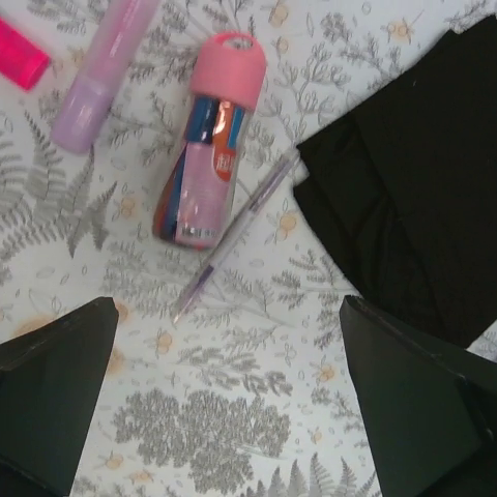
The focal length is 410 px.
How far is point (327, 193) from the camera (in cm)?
29.3
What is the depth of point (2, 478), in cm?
7.7
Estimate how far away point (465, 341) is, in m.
0.341
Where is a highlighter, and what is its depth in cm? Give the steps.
Pixel: (125, 21)
Endpoints: (83, 61), (122, 79)
Size in pixels = sqrt((122 - 83)**2 + (79 - 61)**2) = 43 px
True size ~ 2.5 cm
Distance from the camera = focal length * true size / size in pixels = 410 * 2.5 / 43 = 23.8 cm
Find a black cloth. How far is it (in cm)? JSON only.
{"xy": [428, 196], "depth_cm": 30.2}
